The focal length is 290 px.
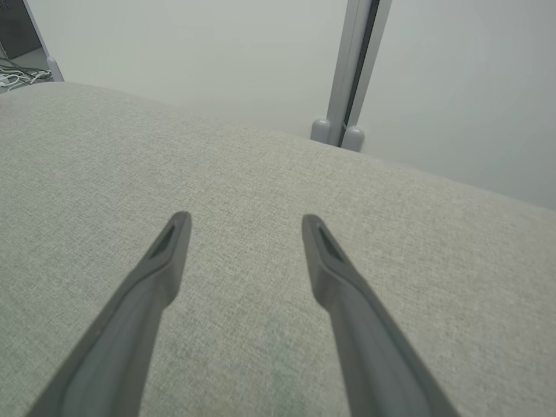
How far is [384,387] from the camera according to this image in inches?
2.24

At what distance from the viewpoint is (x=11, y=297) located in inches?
5.99

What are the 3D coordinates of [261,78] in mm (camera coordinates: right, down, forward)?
(-37, -278, 595)

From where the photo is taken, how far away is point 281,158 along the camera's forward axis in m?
0.283

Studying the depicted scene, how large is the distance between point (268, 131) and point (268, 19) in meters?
0.305

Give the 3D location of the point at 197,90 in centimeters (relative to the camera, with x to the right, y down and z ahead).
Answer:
(-20.3, -29.9, 68.6)

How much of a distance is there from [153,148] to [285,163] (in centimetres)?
13.5

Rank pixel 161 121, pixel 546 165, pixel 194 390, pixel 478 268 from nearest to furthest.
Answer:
pixel 194 390 < pixel 478 268 < pixel 161 121 < pixel 546 165

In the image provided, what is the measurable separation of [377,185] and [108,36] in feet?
2.702

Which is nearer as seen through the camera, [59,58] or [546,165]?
[546,165]

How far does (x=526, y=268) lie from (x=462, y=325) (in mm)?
81

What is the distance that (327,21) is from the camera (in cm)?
47.8

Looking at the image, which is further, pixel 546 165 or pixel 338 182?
pixel 546 165

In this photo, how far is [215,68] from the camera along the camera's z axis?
627 mm

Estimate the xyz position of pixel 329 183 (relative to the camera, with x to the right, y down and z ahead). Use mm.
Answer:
(45, -23, 255)

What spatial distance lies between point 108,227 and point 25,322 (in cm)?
7.5

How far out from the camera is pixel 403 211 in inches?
9.20

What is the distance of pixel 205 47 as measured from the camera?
1.972 ft

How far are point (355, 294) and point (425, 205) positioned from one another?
0.655ft

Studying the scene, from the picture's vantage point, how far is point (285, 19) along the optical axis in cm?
50.2

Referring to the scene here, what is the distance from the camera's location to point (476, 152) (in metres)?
0.512

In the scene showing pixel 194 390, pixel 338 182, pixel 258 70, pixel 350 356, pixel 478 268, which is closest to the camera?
pixel 350 356

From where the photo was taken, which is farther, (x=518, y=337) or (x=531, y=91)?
(x=531, y=91)
